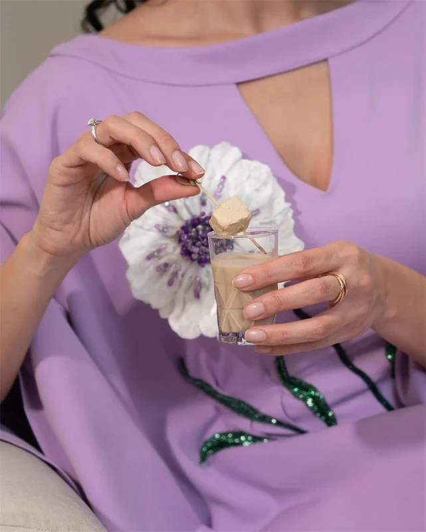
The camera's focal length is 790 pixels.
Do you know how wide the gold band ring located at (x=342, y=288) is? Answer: 2.1 cm
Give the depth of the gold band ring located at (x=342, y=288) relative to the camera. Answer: 57.5 cm
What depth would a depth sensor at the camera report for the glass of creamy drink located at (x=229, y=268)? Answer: 59.3 cm
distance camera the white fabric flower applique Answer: 71.2 cm
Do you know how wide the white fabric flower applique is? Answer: 16.1 cm
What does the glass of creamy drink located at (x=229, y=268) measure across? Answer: 4.9 cm
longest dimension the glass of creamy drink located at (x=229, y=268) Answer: 8.8 cm
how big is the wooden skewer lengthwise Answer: 9.1 cm
